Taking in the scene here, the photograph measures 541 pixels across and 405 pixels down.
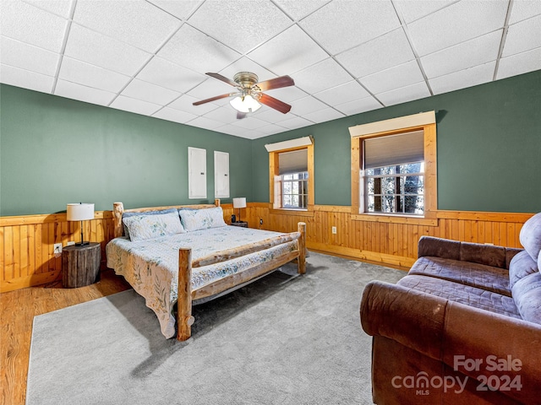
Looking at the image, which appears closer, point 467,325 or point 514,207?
point 467,325

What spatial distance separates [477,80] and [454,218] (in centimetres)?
182

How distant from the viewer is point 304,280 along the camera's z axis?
10.5 feet

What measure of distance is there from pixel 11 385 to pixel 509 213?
5.00m

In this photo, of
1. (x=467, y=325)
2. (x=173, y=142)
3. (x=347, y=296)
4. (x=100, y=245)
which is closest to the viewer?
(x=467, y=325)

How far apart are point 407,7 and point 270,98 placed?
1.38 metres

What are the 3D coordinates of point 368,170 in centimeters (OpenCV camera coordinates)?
(181, -59, 424)

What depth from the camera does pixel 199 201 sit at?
4926 millimetres

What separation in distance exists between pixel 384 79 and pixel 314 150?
203 cm

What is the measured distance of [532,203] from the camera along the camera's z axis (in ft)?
9.06

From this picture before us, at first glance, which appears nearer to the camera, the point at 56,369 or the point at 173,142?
the point at 56,369

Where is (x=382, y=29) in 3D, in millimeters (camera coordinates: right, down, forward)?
(979, -1512, 2006)

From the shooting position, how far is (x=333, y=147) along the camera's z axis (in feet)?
14.8

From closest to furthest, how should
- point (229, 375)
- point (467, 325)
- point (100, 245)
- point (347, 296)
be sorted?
point (467, 325), point (229, 375), point (347, 296), point (100, 245)

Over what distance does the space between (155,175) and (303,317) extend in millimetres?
3584

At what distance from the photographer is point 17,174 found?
2.97 meters

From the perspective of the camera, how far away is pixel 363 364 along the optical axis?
1.67 meters

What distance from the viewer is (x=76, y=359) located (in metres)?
1.72

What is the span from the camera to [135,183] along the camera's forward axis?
13.2ft

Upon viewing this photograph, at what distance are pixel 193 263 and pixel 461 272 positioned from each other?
2.33m

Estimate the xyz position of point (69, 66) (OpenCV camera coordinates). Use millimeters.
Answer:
(-2181, -1483, 2492)

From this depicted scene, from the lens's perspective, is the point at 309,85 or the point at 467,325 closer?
the point at 467,325

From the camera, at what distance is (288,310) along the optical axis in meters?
2.41
